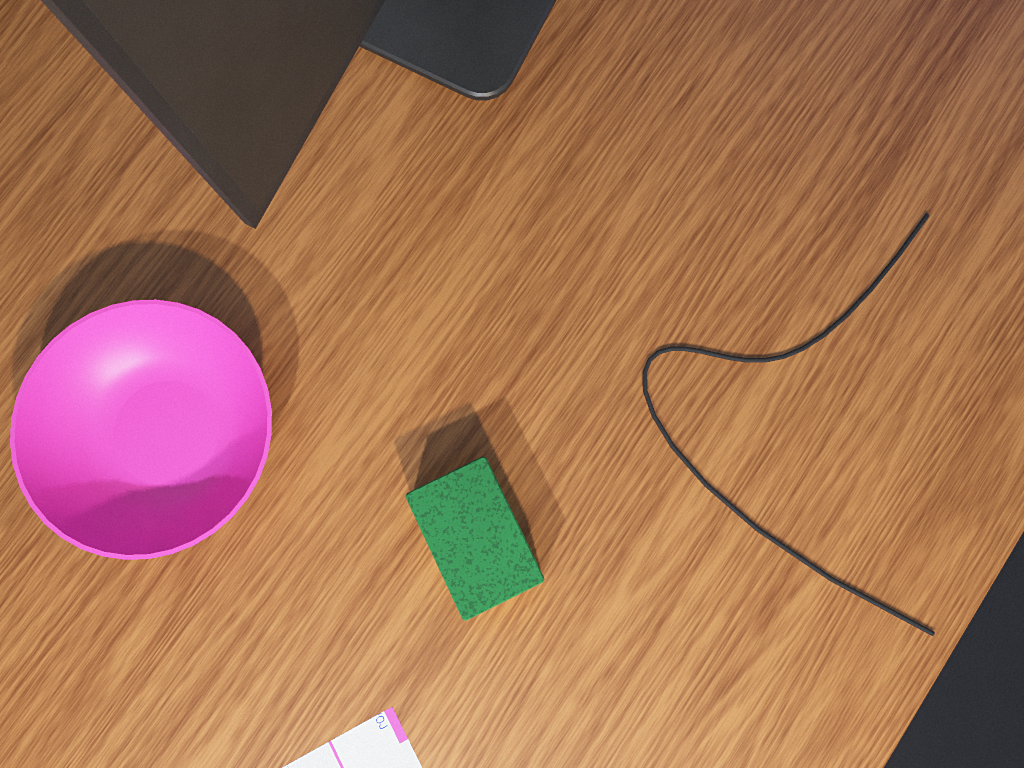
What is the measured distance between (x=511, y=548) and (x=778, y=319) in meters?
0.258

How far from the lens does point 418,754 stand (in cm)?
58.2

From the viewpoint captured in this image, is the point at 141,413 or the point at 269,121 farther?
the point at 141,413

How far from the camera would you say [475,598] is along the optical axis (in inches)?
22.06

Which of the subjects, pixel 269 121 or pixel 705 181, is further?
pixel 705 181

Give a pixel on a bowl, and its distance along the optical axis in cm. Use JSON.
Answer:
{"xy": [141, 429], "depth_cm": 61.0}

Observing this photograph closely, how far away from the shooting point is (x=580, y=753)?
58.2 cm

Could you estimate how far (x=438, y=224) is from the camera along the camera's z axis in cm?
63.7

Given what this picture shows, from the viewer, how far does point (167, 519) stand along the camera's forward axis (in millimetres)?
589

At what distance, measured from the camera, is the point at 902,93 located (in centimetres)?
65.5

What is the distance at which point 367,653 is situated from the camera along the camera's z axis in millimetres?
591

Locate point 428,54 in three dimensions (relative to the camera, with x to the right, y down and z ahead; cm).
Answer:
(-6.3, -24.9, 64.7)

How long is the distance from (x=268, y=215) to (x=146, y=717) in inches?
14.34

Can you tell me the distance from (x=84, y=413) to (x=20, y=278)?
0.388 feet

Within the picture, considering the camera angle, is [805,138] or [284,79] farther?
[805,138]

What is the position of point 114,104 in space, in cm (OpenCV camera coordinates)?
(-30.2, -21.3, 65.0)

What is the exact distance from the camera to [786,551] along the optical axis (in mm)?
601

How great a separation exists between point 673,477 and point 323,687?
284 mm
